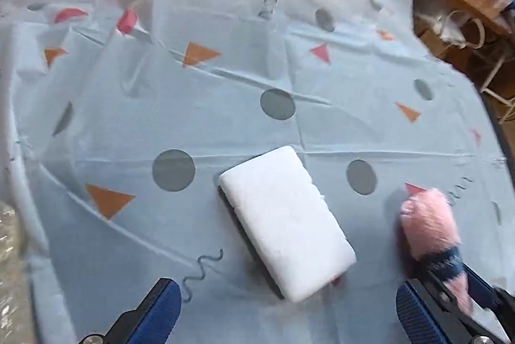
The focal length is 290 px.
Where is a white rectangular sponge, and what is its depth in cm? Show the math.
Position in the image: (286, 220)
Endpoints: (250, 159), (323, 287)
Apparent size = √((323 − 250)² + (287 − 159)²) = 147 px
True size ≈ 9.8 cm
Distance from the camera = focal length × true size / apparent size = 290 × 9.8 / 147 = 19.3 cm
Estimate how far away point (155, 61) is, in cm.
19.7
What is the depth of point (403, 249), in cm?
24.0
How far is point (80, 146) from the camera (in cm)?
16.4
